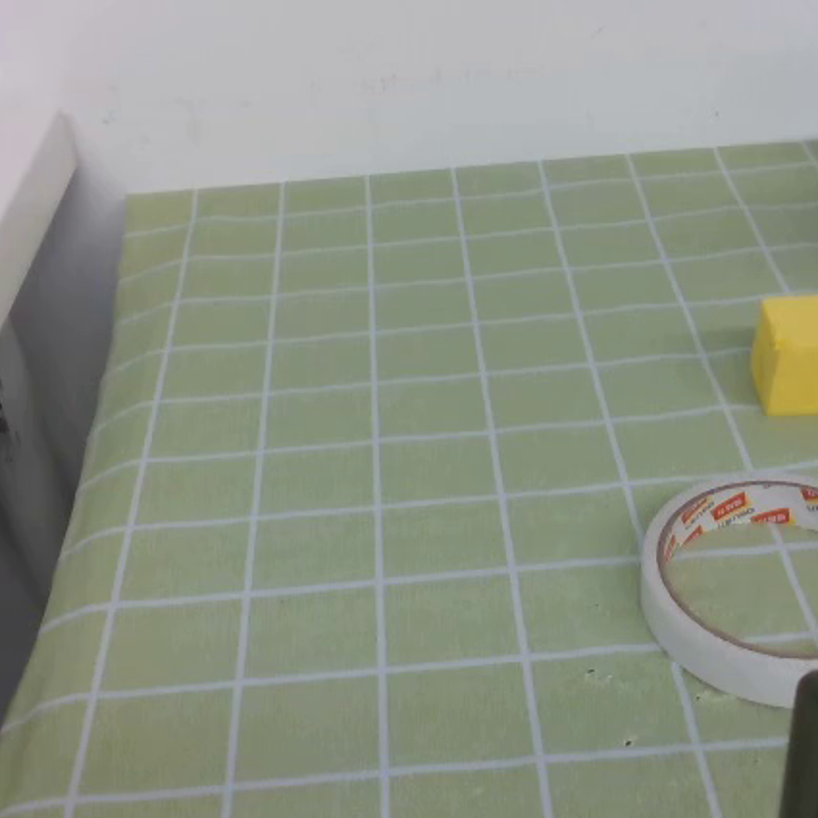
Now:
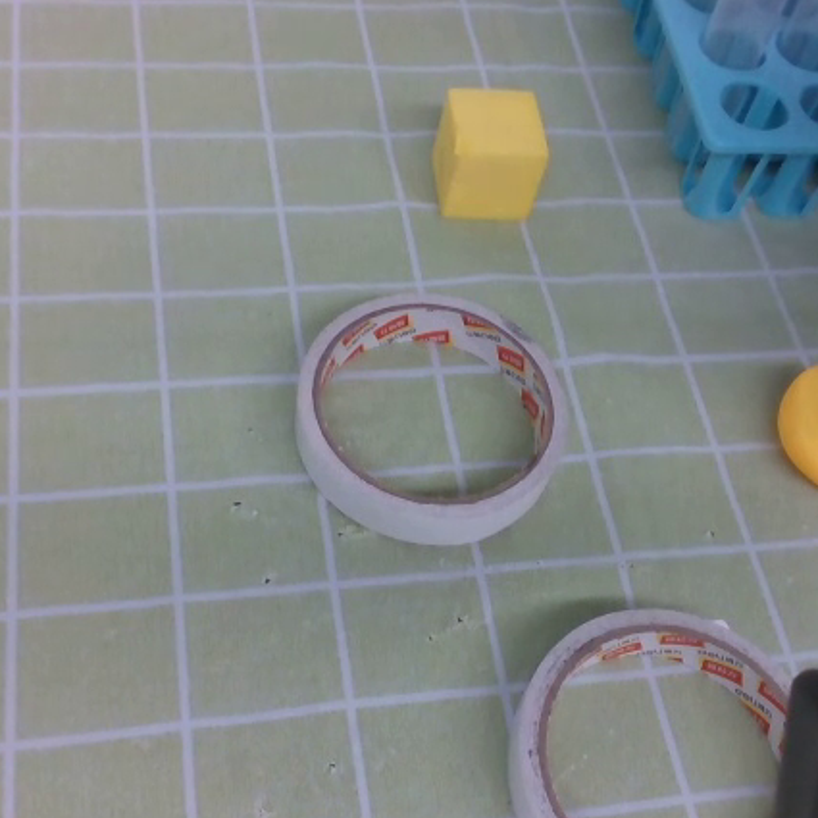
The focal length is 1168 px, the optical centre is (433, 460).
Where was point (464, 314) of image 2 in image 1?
[804, 488]
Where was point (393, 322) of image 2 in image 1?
[730, 501]
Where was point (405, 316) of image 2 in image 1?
[742, 494]
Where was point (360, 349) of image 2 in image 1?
[699, 530]
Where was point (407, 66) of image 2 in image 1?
[715, 300]
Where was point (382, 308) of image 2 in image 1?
[718, 487]
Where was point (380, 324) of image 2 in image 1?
[717, 503]
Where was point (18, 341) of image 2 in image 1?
[381, 540]
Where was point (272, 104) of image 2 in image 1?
[593, 341]
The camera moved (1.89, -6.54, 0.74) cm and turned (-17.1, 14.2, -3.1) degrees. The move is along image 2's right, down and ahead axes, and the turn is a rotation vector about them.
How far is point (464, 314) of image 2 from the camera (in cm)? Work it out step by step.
Same point in image 1: (804, 488)
Lens distortion: small
Corrected for the turn = (804, 488) rotated by (17.1, -14.2, 3.1) degrees = (516, 149)
Disparity in y = 149 - 314 = -165 px
Pixels from centre = 149 - 460 = -311 px
Depth = (focal length * move down - pixels from centre * move ahead) / disparity = (1168 * (-6.54) - (-311) * 0.74) / (-165) = (-7638.72 - (-230.14)) / (-165) = -7408.58 / (-165) = 44.9 cm
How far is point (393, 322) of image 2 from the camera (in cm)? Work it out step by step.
Same point in image 1: (730, 501)
Lens distortion: small
Corrected for the turn = (730, 501) rotated by (17.1, -14.2, 3.1) degrees = (444, 156)
Disparity in y = 156 - 322 = -166 px
Pixels from centre = 156 - 460 = -304 px
Depth = (focal length * move down - pixels from centre * move ahead) / disparity = (1168 * (-6.54) - (-304) * 0.74) / (-166) = (-7638.72 - (-224.96)) / (-166) = -7413.76 / (-166) = 44.7 cm
